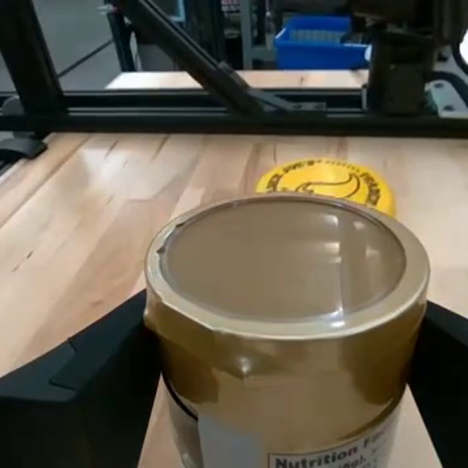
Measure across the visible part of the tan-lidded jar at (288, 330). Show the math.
Actual size ≈ 5.0 cm
Opposite edges: (152, 330), (417, 330)
Apparent size = 417 - 152 = 265 px
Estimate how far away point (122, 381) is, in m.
0.07
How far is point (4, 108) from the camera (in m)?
0.46
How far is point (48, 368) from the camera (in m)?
0.06
